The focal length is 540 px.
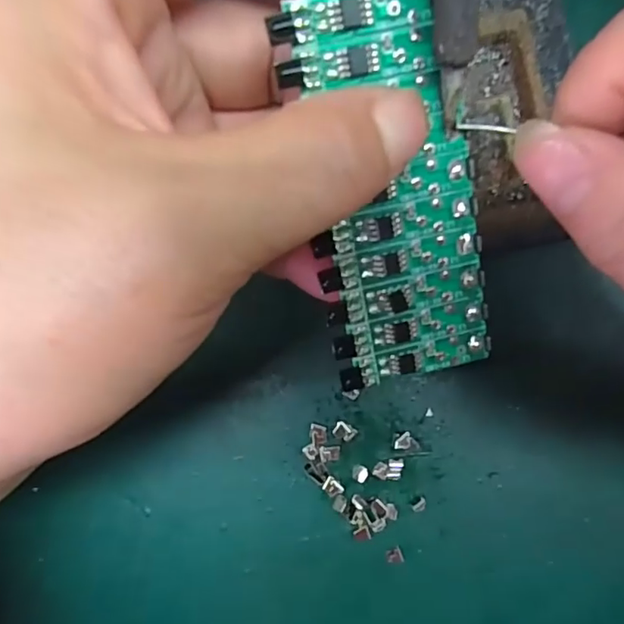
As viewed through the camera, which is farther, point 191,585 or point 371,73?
point 191,585

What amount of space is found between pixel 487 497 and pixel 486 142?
0.131 m

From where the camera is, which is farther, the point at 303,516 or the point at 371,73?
the point at 303,516

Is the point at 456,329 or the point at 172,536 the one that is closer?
the point at 456,329

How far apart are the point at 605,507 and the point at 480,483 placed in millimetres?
48

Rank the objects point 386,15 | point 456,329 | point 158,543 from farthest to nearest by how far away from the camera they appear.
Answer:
point 158,543 → point 456,329 → point 386,15

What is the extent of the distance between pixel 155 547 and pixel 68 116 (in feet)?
0.500

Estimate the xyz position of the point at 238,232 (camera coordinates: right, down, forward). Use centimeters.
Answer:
(-1.1, -1.2, 8.1)

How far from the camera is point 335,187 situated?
0.087 metres

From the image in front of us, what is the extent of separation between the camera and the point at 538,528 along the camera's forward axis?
0.625 ft

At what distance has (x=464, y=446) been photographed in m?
0.191

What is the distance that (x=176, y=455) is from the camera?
0.624 ft

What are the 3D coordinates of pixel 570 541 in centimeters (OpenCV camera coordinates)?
(9.5, 8.4, 19.0)

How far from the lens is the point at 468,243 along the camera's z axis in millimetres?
119

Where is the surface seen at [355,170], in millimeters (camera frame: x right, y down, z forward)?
(7, -23, 89)

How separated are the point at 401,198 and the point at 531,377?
0.110m

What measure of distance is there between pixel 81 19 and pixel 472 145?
75mm

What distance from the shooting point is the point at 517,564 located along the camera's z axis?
0.189 m

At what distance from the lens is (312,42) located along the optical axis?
4.07 inches

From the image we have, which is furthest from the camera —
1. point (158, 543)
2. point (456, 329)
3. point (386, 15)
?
point (158, 543)

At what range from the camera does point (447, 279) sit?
121 millimetres

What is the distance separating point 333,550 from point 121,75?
0.159 m

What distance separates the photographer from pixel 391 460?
7.45 inches
